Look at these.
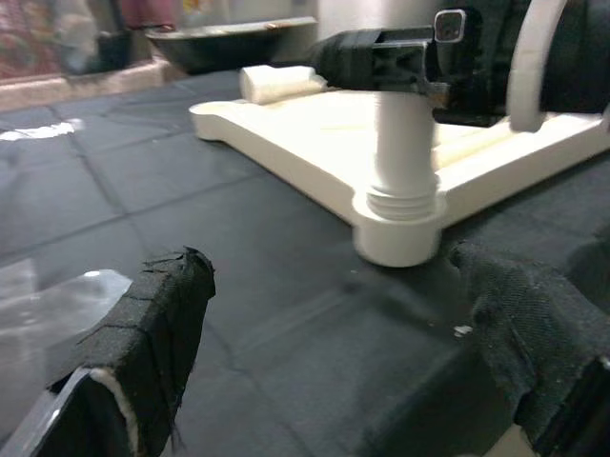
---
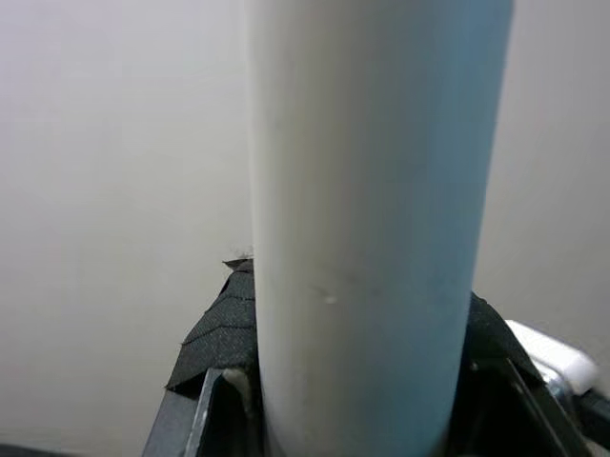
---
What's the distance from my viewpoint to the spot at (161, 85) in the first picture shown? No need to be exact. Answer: 0.80 m
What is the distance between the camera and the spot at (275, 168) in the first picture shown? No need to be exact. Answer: 0.35 m
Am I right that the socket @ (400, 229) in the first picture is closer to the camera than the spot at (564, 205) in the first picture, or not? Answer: yes
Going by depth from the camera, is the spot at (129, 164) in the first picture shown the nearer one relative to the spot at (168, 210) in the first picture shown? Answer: no
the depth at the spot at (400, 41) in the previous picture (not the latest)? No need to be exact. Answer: 0.16 m
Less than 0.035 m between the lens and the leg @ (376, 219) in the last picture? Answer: no
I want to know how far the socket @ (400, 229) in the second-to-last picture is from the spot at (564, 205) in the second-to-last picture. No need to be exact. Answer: 0.15 m
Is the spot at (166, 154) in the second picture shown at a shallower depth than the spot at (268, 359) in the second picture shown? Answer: no
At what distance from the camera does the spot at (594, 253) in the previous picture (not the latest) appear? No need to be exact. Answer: 0.24 m
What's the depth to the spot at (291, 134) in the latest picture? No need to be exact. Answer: 0.06 m
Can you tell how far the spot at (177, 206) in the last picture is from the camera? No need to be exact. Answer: 0.46 m
